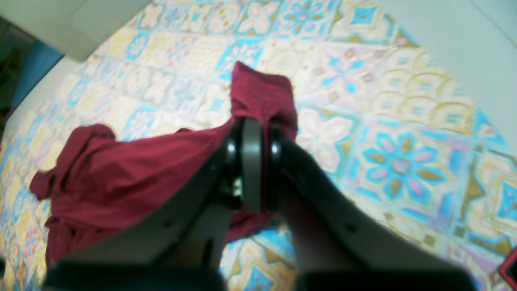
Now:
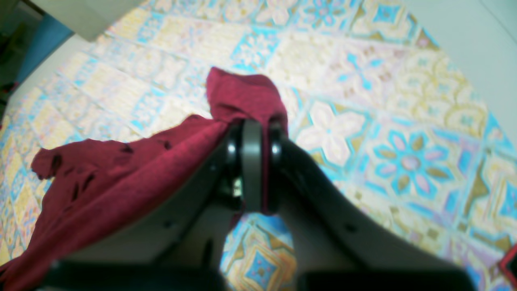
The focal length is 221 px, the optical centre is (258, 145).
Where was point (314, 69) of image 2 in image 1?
[298, 75]
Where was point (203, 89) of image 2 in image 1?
[192, 102]
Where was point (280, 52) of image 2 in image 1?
[263, 60]
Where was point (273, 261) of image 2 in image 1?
[270, 275]
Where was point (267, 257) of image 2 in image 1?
[264, 272]
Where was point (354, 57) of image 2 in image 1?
[336, 60]
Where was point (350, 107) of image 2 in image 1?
[336, 112]
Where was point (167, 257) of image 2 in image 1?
on the gripper
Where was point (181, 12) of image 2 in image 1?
[166, 27]
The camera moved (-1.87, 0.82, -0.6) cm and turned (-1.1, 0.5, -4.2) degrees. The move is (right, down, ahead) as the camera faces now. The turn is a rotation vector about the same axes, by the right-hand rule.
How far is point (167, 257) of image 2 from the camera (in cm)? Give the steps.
Match in image 1: it moves with the camera, so can't triangulate
Depth by eye ≈ 4.8 cm
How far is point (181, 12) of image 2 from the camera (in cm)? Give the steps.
Match in image 1: (166, 27)
Lens distortion: small
With the camera's turn undone = (166, 27) rotated by (1.1, -0.5, 4.2) degrees = (172, 14)
Disparity in x = 172 - 181 = -9 px, too small to triangulate
Depth by eye ≈ 53.1 cm
